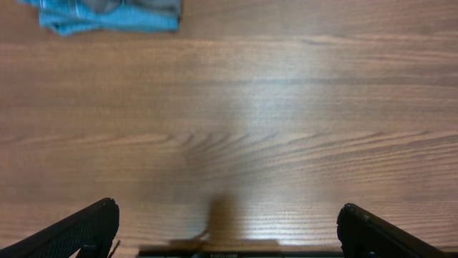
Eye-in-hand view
Before approaching the grey cloth at (172, 10), how far must I move horizontally and vertically to be lined up?
Answer: Left 8.9 centimeters and up 8.0 centimeters.
Before approaching the light-blue cloth at (67, 16), how far must I move horizontally and vertically to be lined up?
Answer: Left 25.2 centimeters and up 7.2 centimeters.
How far does the arm still need to advance before the fingertips are even with the grey cloth at (172, 10)?
Answer: 33.5 centimeters.
Teleop check — nudging the hand 60 centimeters forward, would it still be short of the light-blue cloth at (67, 16)?
Answer: Nope.
